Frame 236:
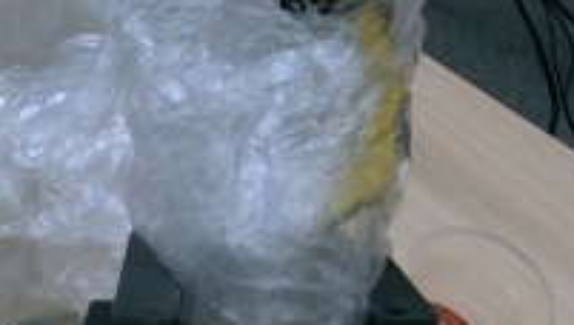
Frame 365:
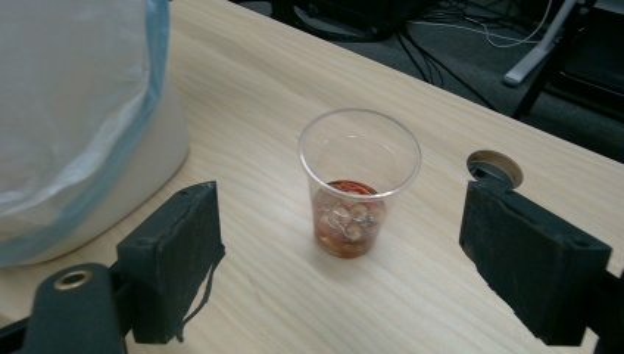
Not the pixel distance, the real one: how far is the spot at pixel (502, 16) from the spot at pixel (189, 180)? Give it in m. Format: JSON {"result_m": 2.099}
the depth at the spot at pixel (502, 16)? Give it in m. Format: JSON {"result_m": 1.771}
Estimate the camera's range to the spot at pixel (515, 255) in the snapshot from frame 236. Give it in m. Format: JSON {"result_m": 0.432}
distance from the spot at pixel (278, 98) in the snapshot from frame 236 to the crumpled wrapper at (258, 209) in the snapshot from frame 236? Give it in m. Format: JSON {"result_m": 0.016}
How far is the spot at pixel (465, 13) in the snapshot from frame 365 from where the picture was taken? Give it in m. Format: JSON {"result_m": 1.820}
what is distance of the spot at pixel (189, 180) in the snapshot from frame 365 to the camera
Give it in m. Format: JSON {"result_m": 0.287}
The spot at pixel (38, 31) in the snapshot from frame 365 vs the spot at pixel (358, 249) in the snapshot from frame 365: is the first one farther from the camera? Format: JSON {"result": false}
